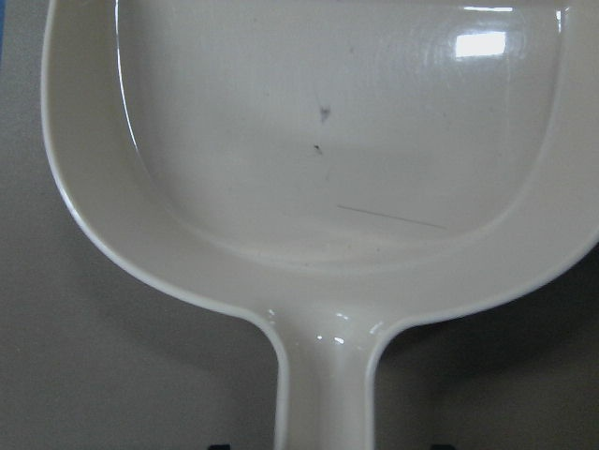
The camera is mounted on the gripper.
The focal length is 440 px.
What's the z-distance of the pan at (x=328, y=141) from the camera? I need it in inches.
The depth is 7.8 in.
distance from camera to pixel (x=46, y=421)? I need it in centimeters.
It's about 19.7 cm away.
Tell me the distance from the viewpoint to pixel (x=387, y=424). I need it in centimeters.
Depth: 19.1 cm.
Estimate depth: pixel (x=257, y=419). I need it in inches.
7.6 in, roughly.
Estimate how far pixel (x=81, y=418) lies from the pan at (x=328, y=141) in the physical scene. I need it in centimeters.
16.8 cm
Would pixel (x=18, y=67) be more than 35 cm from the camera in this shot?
No
